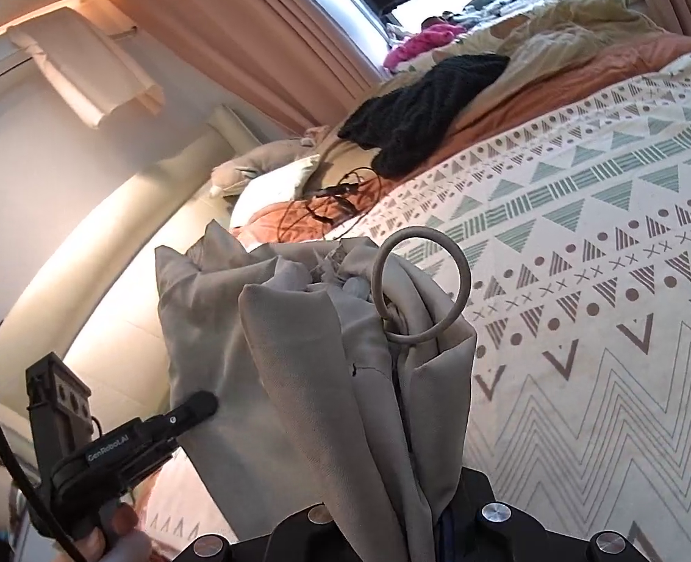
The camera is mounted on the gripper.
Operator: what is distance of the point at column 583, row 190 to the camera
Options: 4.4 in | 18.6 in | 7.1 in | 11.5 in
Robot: 18.6 in
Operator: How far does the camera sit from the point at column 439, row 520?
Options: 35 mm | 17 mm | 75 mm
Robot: 75 mm
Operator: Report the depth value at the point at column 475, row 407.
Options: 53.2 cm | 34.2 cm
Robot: 34.2 cm
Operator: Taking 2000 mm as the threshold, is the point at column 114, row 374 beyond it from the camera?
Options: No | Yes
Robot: No
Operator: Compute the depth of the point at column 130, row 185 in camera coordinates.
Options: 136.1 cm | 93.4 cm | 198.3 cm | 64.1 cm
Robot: 136.1 cm
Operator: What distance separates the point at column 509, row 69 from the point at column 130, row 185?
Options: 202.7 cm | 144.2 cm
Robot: 144.2 cm
